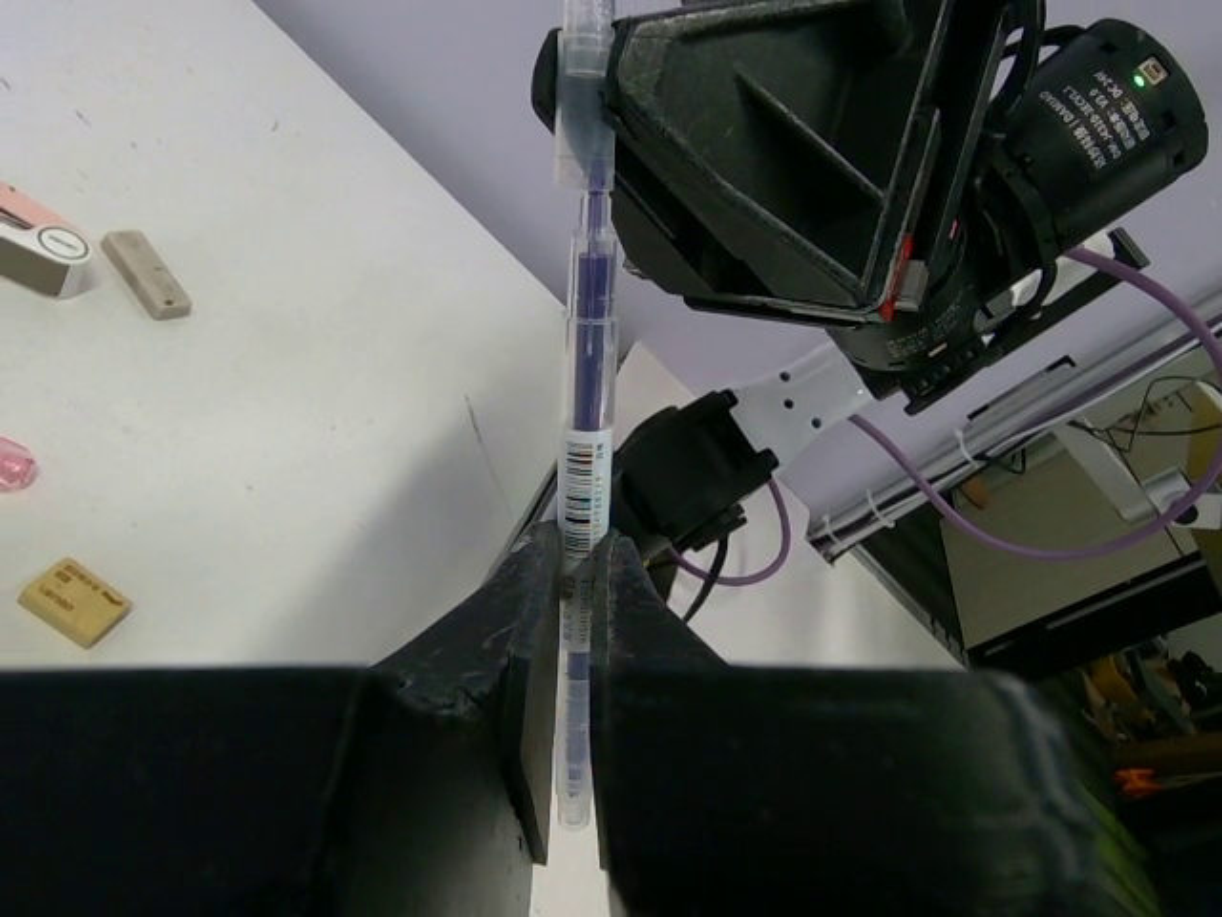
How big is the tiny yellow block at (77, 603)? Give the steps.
Actual size ≈ 3.3 cm
Opposite edges: (40, 577), (110, 627)
Apparent size = sqrt((110 - 40)^2 + (627 - 577)^2) = 86 px
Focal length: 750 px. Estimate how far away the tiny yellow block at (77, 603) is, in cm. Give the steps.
Depth = focal length * actual size / apparent size = 750 * 3.3 / 86 = 28.8 cm
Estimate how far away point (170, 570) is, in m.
0.34
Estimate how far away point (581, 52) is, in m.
0.11
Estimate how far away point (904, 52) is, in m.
0.17
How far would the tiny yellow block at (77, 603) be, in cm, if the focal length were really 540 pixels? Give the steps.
Depth = focal length * actual size / apparent size = 540 * 3.3 / 86 = 20.7 cm
